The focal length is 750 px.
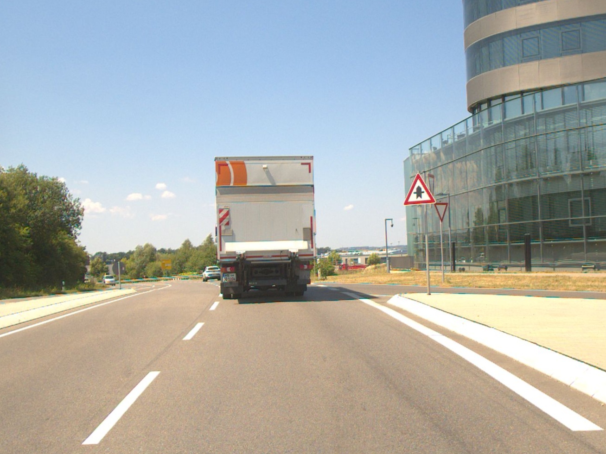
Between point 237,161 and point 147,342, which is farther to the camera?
point 237,161

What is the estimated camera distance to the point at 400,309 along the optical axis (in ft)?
54.1

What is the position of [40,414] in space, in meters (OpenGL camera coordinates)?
(-2.35, -1.60, -6.79)

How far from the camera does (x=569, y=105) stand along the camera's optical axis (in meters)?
37.8

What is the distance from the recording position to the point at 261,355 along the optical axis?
398 inches

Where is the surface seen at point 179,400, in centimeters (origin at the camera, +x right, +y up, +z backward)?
(-118, -157, -718)

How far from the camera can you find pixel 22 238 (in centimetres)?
6839

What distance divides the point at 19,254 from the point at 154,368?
63.5 meters

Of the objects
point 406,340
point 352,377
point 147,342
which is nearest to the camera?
point 352,377

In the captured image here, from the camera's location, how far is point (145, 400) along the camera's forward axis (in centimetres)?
735

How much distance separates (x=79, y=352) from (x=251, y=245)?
796cm

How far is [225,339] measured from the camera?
11.9m

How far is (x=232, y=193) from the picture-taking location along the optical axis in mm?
18812

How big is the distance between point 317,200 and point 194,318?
475 centimetres

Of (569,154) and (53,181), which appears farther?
(53,181)

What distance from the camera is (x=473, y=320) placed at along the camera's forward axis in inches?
477

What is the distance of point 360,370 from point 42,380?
362 cm

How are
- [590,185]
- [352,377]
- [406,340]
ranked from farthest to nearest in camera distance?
[590,185] > [406,340] > [352,377]

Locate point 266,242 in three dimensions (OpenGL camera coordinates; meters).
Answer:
(-0.90, -0.39, -18.82)

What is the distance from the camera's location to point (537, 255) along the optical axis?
1592 inches

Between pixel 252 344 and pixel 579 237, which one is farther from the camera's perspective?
pixel 579 237

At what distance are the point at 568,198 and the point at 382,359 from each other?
32.0 metres

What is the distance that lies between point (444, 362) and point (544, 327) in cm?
283
